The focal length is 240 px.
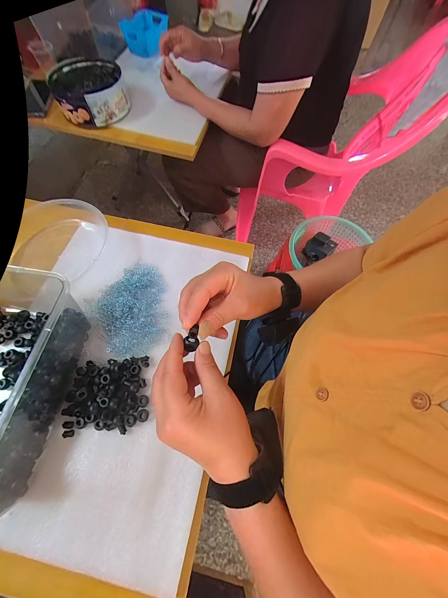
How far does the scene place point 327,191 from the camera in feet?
2.807

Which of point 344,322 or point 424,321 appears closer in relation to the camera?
point 424,321

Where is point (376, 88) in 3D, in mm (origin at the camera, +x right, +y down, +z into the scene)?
(508, -702, 810)

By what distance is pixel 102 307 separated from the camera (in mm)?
436

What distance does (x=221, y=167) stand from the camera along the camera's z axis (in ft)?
2.355

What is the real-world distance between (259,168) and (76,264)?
1.867 ft

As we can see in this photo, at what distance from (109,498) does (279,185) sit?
2.831 feet

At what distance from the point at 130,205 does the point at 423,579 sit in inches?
50.30

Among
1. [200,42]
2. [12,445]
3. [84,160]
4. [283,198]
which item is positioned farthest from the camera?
[84,160]

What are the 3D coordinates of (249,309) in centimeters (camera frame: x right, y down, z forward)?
(2.9, 1.2, 27.8)

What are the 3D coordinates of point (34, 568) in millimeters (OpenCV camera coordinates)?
(-241, 342, 308)

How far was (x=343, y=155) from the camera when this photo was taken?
907 mm

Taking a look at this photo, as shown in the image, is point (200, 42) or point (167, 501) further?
point (200, 42)

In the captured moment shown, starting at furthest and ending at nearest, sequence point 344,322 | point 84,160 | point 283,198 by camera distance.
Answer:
1. point 84,160
2. point 283,198
3. point 344,322

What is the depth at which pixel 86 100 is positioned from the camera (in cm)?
57.7

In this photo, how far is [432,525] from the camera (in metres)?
0.132

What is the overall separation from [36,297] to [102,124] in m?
0.500

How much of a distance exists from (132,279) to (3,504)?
1.118ft

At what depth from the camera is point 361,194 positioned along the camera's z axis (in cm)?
122.0

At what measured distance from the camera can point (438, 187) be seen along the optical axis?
1.254 m

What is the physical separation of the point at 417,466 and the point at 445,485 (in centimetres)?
1.4

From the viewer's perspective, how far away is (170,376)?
9.02 inches
